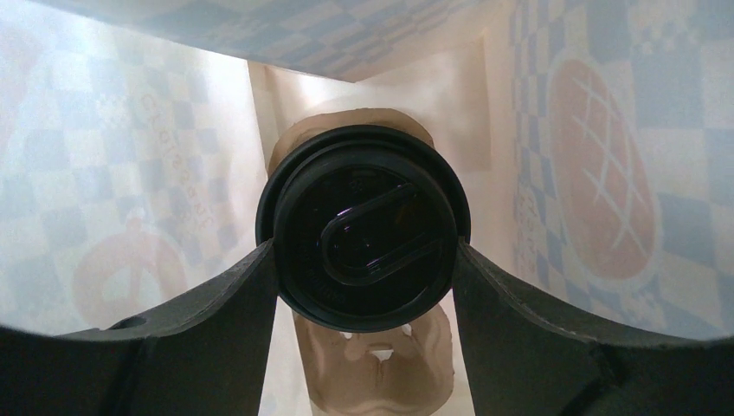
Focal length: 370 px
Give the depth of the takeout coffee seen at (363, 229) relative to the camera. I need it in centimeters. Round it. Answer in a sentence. From the viewpoint of this photo, the takeout coffee seen at (363, 229) is 14cm away.
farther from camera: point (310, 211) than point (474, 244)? nope
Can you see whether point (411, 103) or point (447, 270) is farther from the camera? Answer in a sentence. Of point (411, 103) and point (447, 270), the one sitting further away is point (411, 103).
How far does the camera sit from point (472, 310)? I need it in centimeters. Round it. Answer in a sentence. The distance from the camera to point (472, 310) is 12cm.
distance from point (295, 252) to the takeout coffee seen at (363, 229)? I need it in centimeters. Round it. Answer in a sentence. The takeout coffee seen at (363, 229) lies at a distance from point (295, 252) of about 3cm.
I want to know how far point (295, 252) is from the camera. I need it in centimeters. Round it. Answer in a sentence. From the lens, point (295, 252) is about 14cm away.
